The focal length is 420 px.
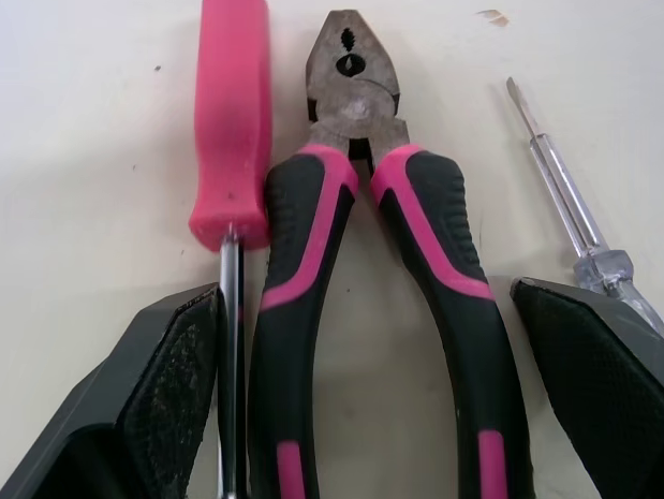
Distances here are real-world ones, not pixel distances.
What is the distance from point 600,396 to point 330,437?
2.06 inches

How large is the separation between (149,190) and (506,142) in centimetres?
10.2

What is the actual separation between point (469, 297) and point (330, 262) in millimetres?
29

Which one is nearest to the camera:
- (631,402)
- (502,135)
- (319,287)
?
(631,402)

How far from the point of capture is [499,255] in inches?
4.23

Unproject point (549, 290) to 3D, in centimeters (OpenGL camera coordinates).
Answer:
(4.4, -0.8, -8.5)

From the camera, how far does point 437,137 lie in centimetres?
12.3

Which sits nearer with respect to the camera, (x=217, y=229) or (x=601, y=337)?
(x=601, y=337)

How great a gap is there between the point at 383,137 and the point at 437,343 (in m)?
0.052

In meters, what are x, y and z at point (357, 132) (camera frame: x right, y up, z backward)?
(0.007, 0.029, -0.106)

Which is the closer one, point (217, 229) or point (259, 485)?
point (259, 485)

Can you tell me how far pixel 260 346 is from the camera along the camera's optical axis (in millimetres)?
79

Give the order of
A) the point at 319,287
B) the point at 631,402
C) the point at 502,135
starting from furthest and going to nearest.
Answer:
the point at 502,135 > the point at 319,287 > the point at 631,402

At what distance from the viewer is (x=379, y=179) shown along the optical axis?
0.328ft

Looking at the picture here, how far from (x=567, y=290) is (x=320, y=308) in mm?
49

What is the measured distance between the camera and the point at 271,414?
0.234 feet

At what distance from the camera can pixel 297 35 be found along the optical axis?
0.138 metres

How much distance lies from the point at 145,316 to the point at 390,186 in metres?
0.058

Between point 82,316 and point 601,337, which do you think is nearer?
point 601,337

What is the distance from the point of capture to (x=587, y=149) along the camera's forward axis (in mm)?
119

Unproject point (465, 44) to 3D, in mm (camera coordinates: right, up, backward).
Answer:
(44, 68, -138)

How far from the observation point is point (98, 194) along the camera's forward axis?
11.5 cm

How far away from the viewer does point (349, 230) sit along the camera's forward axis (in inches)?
4.47
